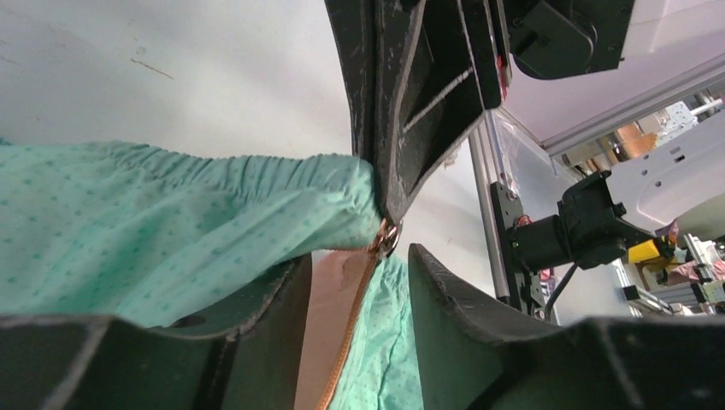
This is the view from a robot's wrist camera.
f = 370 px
Q1. Work out which of the spot at pixel (x=509, y=285) and the spot at pixel (x=323, y=130) is closer to the camera.
A1. The spot at pixel (x=323, y=130)

Q2. What's the camera depth reading for the spot at pixel (x=447, y=75)?
A2. Roughly 159 mm

Q3. The spot at pixel (x=148, y=26) vs the spot at pixel (x=216, y=361): is the first one nearer the camera? (Y/N)
A3. N

Q4. What's the distance from my viewpoint to the spot at pixel (x=522, y=43)?
A4. Roughly 212 mm

Q5. From the camera, how far is the spot at pixel (x=128, y=103)?
A5. Roughly 221 mm

